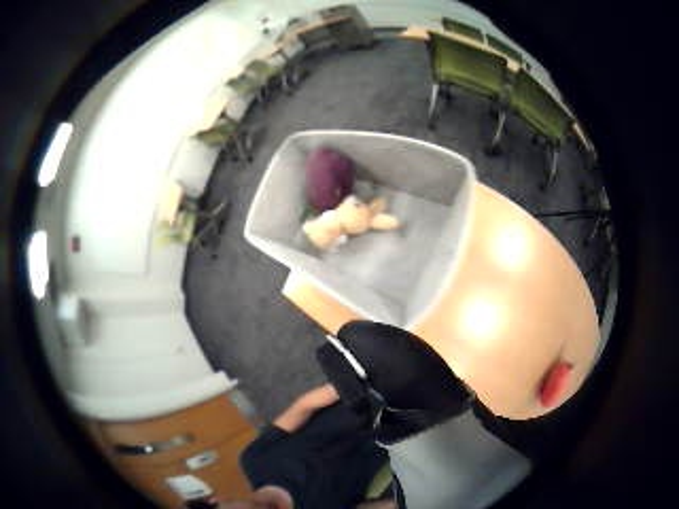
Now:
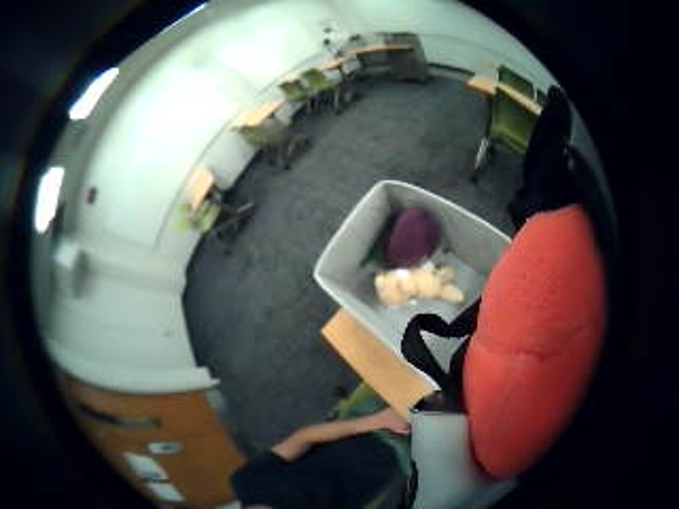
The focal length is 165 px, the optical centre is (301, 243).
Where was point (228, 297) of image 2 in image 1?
[224, 299]
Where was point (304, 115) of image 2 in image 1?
[257, 106]
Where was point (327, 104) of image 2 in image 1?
[278, 90]
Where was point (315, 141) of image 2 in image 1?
[271, 127]
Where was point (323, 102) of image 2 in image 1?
[275, 89]
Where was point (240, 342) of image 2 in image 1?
[246, 338]
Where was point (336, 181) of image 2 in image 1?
hidden
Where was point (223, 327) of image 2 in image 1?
[228, 328]
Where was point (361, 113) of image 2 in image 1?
[311, 90]
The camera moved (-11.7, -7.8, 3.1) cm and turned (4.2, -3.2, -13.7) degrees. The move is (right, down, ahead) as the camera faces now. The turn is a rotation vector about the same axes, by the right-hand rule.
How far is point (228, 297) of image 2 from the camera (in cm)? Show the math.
Match in image 1: (224, 299)
Lens distortion: too large to triangulate
Estimated depth ≈ 205.8 cm
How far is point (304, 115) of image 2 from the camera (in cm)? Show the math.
Match in image 1: (257, 106)
Lens distortion: too large to triangulate
Estimated depth ≈ 259.4 cm
